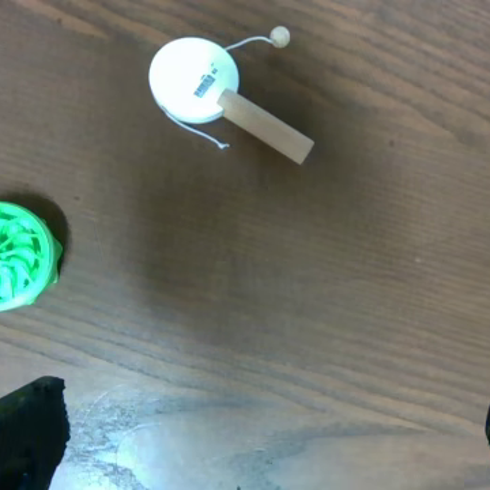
Prompt: If the gripper swept sideways toward the white round drum toy, which of its sides, left or right, would the gripper reach first, as seen from the camera?
Response: right

Prompt: If a wipe transition reveals the image starting from the right edge, is the gripper revealed after or before the white round drum toy?
Response: before

